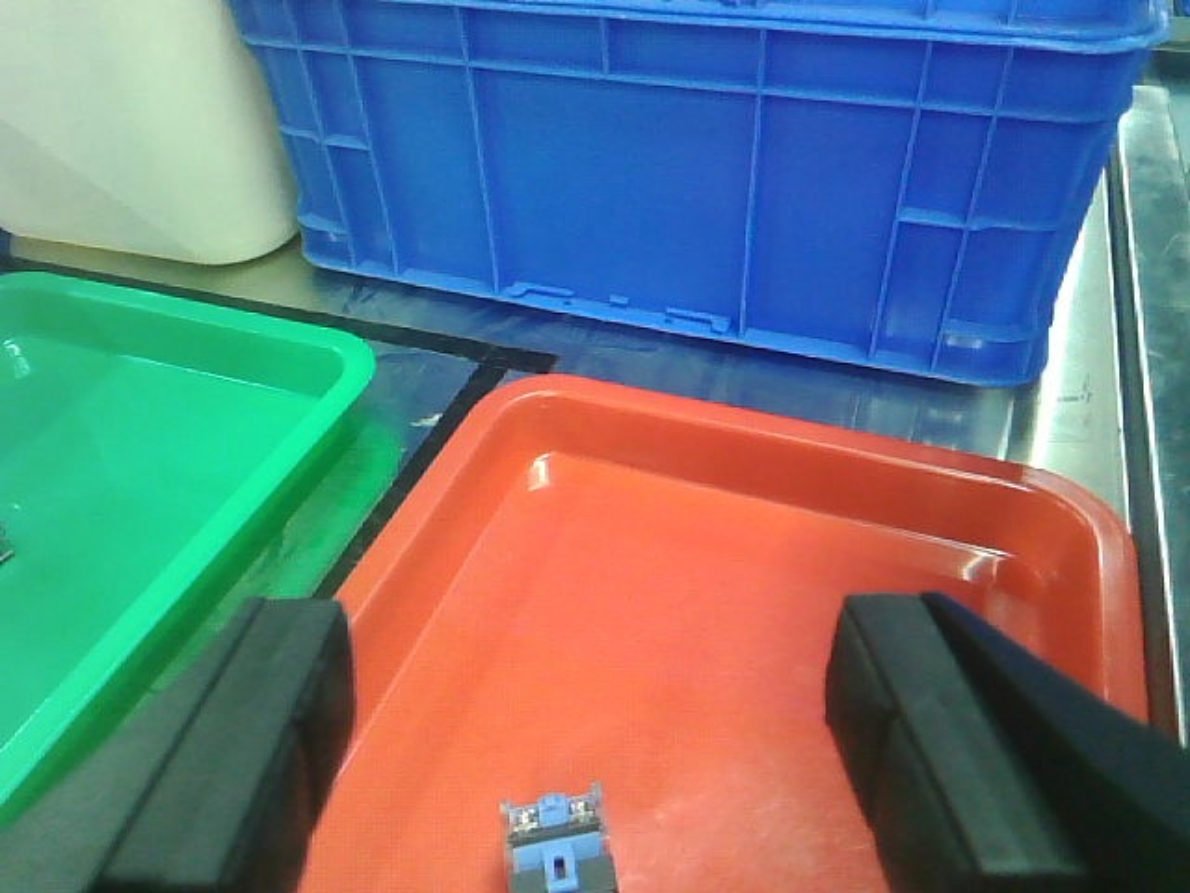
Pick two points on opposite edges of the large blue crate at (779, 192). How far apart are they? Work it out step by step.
Real size ≈ 40.0 cm
Endpoints: (302, 192), (1092, 192)
Apparent size = 1092 - 302 = 790 px
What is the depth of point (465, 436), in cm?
39.1
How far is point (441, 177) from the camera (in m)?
0.48
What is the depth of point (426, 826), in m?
0.29
